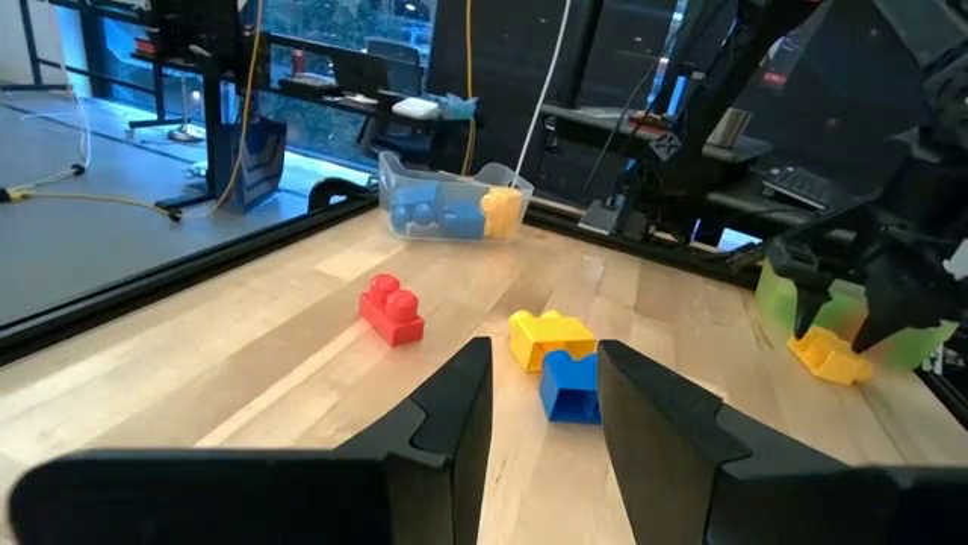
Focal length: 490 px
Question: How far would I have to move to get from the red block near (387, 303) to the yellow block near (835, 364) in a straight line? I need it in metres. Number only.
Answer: 0.454

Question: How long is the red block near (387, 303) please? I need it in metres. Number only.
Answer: 0.066

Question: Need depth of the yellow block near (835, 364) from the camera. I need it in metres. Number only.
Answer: 0.497

